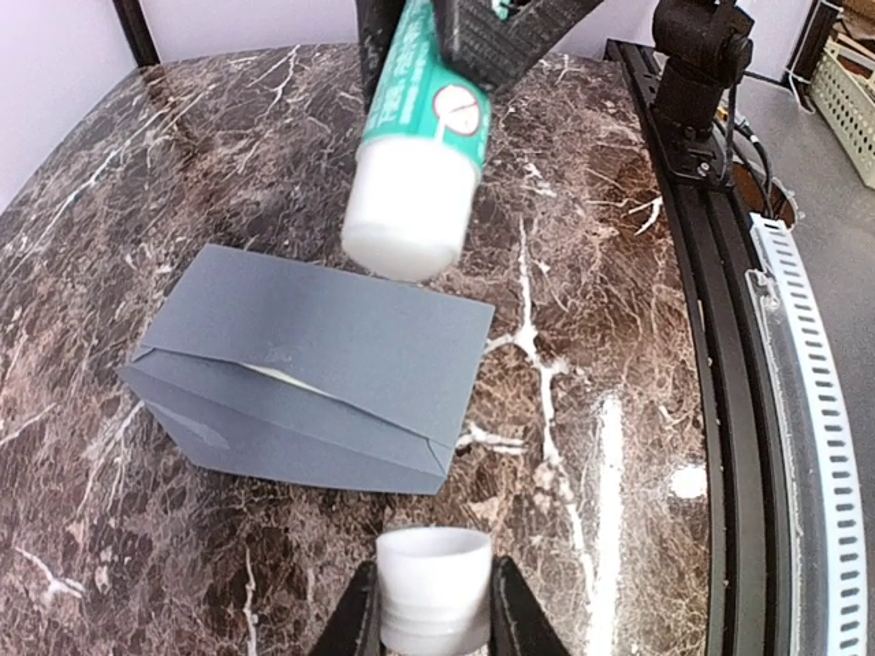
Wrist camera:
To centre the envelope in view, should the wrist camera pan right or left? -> Left.
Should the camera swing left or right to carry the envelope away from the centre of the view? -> Right.
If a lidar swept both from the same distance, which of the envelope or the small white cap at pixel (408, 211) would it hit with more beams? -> The envelope.
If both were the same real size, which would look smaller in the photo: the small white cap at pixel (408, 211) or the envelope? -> The envelope.
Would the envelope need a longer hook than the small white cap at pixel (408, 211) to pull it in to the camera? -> Yes.
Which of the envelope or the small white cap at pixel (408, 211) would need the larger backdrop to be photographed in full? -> The envelope.
